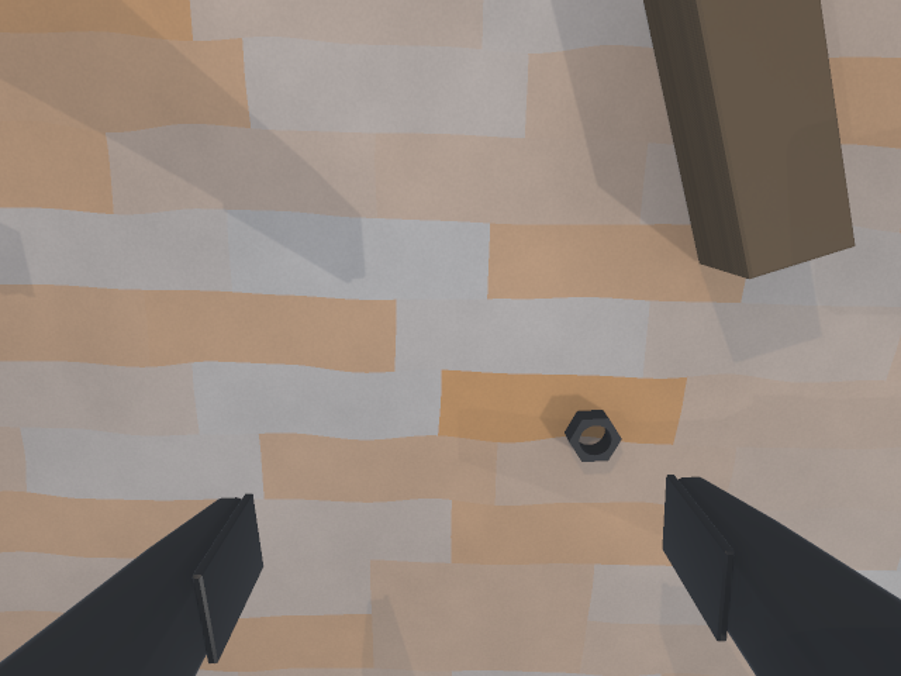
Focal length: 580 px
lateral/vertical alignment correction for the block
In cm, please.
right 6.1, then up 7.2

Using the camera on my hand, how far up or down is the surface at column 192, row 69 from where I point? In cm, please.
up 8.8

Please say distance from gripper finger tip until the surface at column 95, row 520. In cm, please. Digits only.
12.8

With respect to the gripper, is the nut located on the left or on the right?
right

